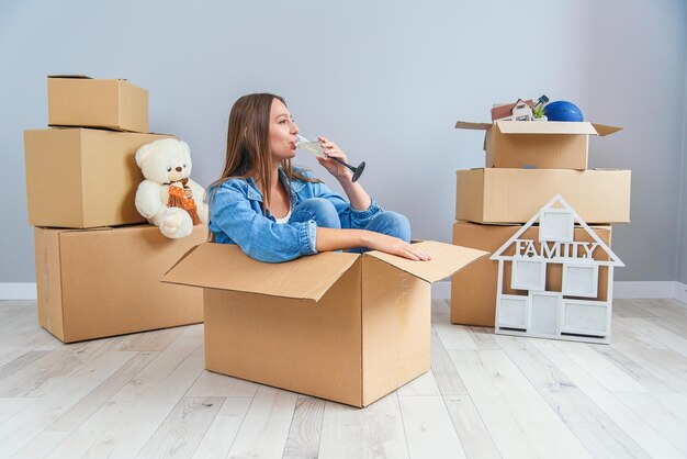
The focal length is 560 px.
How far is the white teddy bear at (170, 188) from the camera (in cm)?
178.8
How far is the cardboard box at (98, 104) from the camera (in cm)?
171.3
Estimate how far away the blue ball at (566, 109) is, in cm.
176.5
